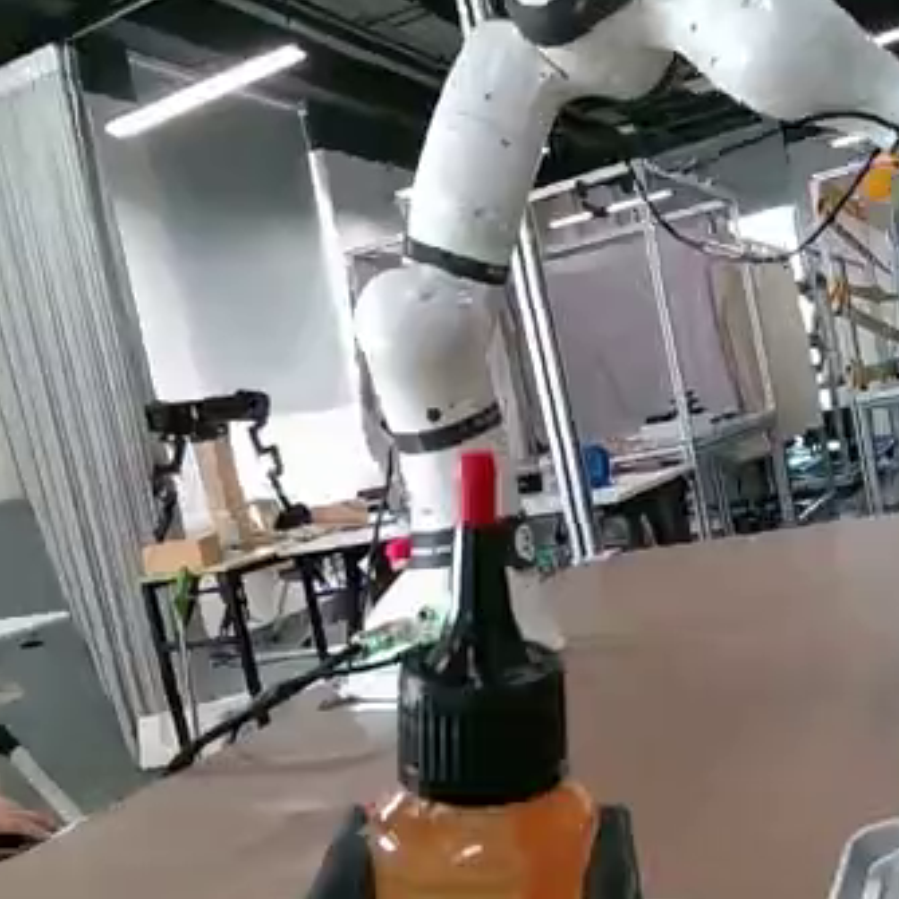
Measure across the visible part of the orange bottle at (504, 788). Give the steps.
Real size ≈ 2.3 cm
Opposite edges: (403, 788), (580, 788)
Size in the image = 580 - 403 = 177 px
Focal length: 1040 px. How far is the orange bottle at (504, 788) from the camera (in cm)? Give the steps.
Depth = focal length · real size / size in the image = 1040 · 2.3 / 177 = 13.5 cm
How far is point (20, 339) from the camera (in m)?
3.776
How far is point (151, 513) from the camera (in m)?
3.601
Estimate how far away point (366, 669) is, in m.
0.966
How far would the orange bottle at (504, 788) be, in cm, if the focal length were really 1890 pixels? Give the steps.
Depth = focal length · real size / size in the image = 1890 · 2.3 / 177 = 24.6 cm
